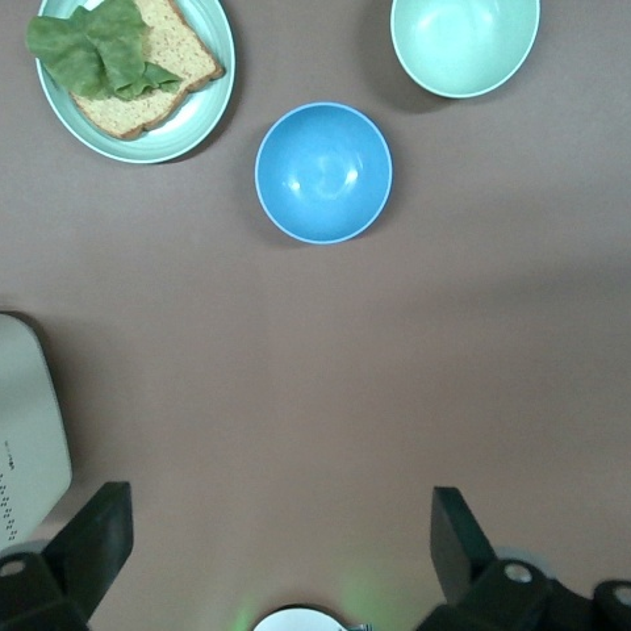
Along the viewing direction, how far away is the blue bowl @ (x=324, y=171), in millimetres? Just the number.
548
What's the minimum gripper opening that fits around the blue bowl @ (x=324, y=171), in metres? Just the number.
0.137
